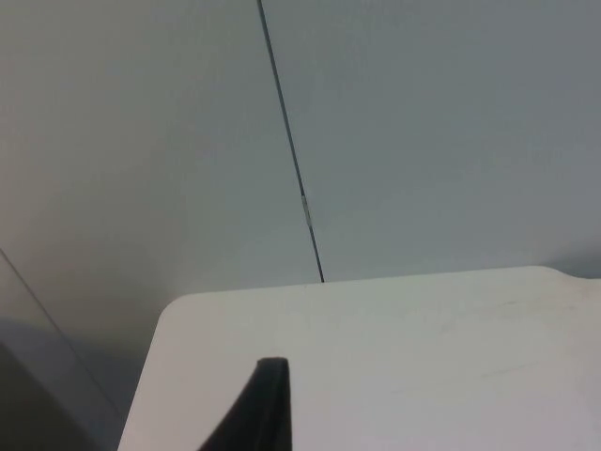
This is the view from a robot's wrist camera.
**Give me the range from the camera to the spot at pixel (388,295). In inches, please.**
approx. 28.6in

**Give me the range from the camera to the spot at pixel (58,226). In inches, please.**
approx. 27.9in

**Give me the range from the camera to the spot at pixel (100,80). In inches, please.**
approx. 22.5in

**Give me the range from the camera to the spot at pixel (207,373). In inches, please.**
approx. 26.6in

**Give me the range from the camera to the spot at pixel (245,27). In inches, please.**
approx. 20.7in

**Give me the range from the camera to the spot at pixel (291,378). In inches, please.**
approx. 25.6in

